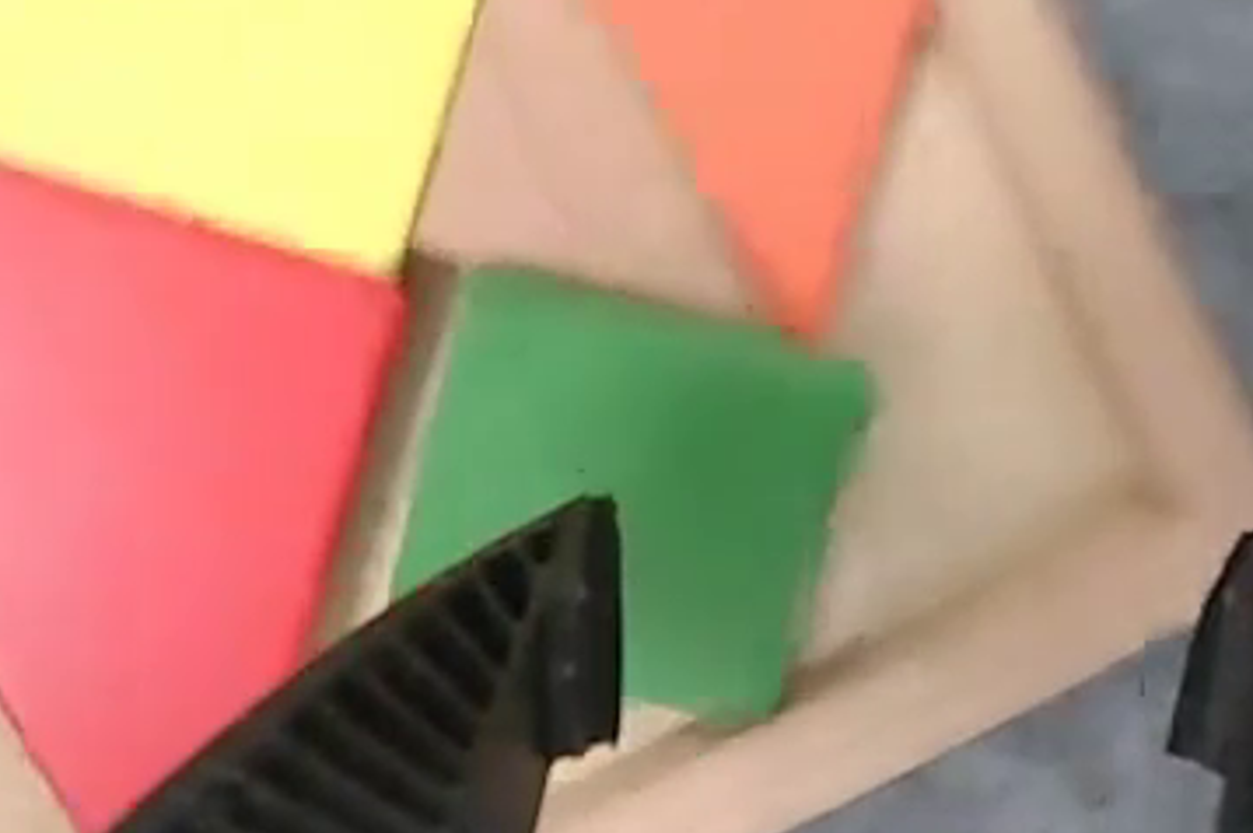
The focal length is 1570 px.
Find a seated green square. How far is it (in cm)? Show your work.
Location: (628, 463)
Opposite edges: (416, 429), (819, 558)
Size in the image = √((819 − 416)² + (558 − 429)²) = 423 px
Physical size ≈ 3.9 cm
Distance from the camera = focal length × physical size / size in the image = 1570 × 3.9 / 423 = 14.5 cm
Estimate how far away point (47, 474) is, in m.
0.14
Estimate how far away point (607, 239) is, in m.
0.14
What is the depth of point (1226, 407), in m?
0.15
